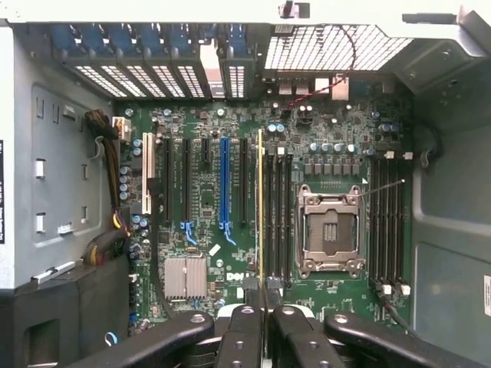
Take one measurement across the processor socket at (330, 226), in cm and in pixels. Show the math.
True size: about 8.3 cm
Endpoints: (330, 194), (330, 271)
Size in the image = 271 - 194 = 77 px
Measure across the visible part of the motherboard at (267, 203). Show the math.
True size: about 31.6 cm
Endpoints: (123, 203), (410, 203)
Size in the image = 410 - 123 = 287 px
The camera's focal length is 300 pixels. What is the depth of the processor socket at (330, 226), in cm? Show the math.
Distance = focal length * true size / size in the image = 300 * 8.3 / 77 = 32.3 cm
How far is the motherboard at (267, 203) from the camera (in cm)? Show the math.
Distance = focal length * true size / size in the image = 300 * 31.6 / 287 = 33.0 cm
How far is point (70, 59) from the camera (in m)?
0.223
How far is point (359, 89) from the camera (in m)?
0.328
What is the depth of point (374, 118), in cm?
33.2
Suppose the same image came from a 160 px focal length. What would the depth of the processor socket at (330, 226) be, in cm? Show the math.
Distance = focal length * true size / size in the image = 160 * 8.3 / 77 = 17.2 cm
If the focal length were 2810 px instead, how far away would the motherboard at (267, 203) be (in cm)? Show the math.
Distance = focal length * true size / size in the image = 2810 * 31.6 / 287 = 309.4 cm
